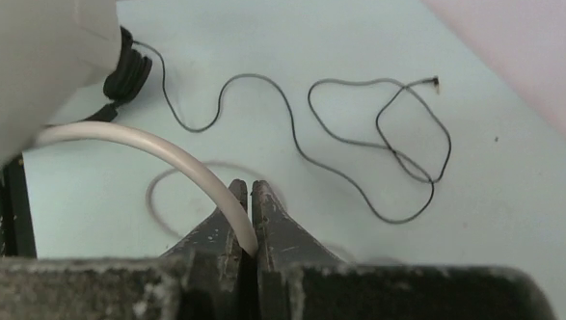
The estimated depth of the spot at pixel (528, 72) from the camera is 65.3cm.
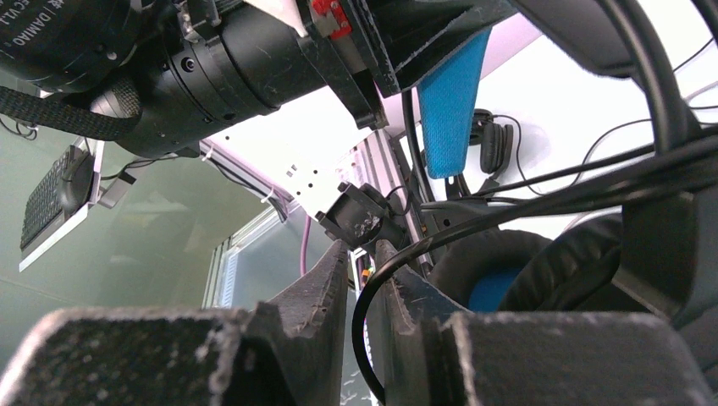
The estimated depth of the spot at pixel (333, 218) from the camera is 47.3cm.
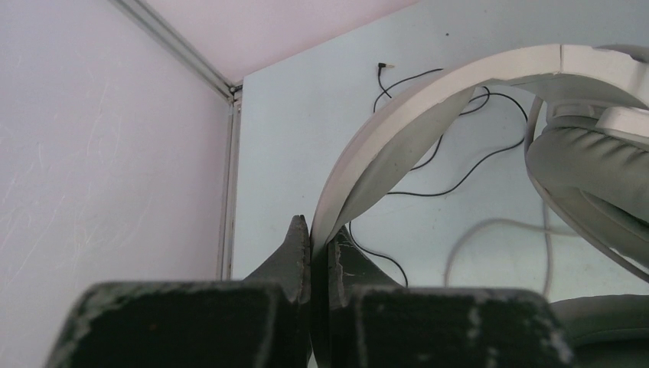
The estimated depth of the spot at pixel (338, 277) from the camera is 8.3cm.
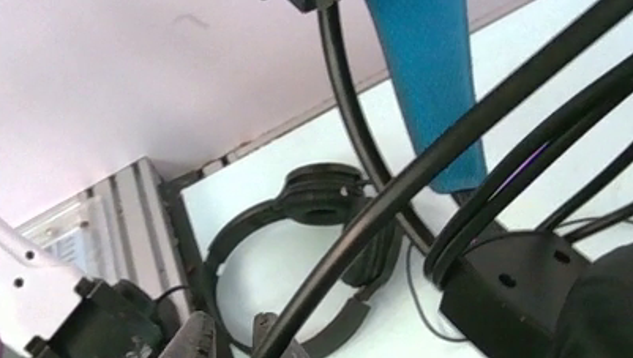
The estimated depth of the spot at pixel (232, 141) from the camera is 77.8cm.
